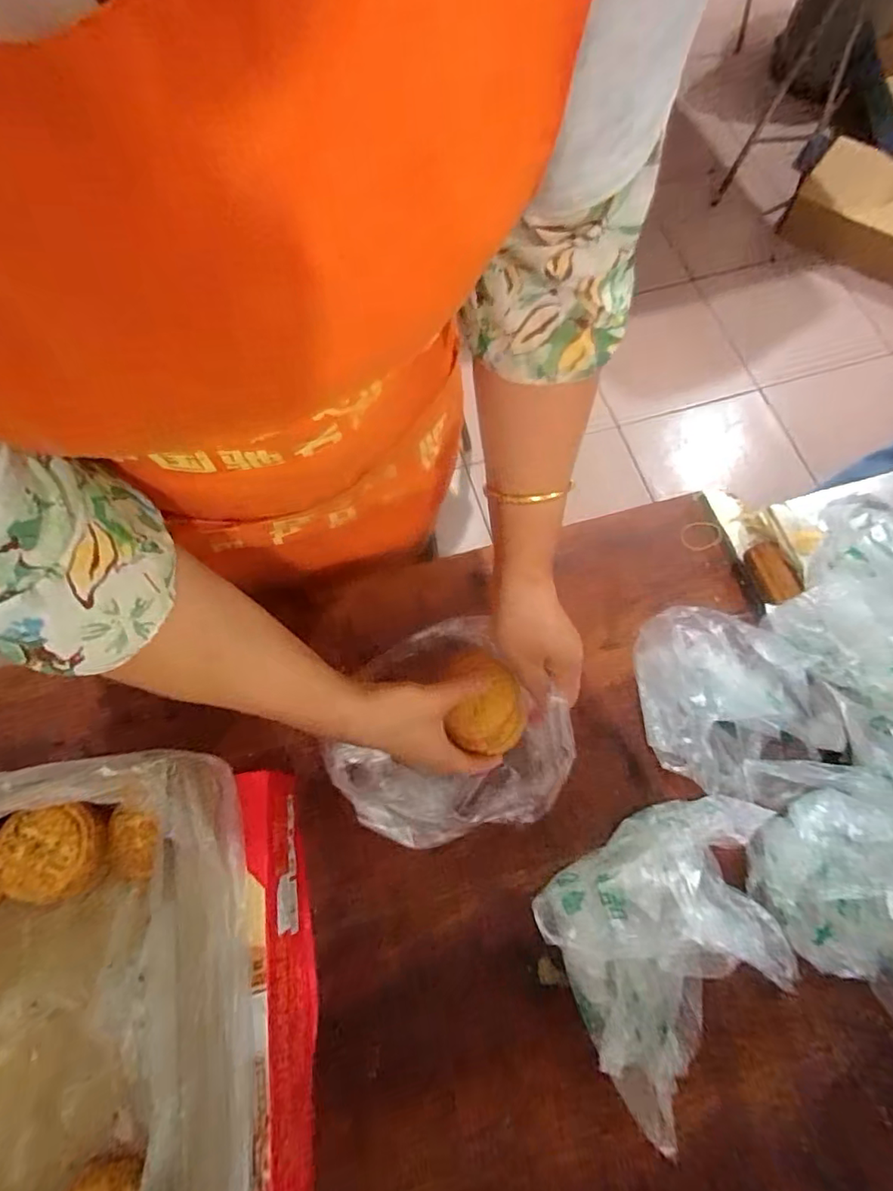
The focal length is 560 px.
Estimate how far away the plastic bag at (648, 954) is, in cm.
44.5
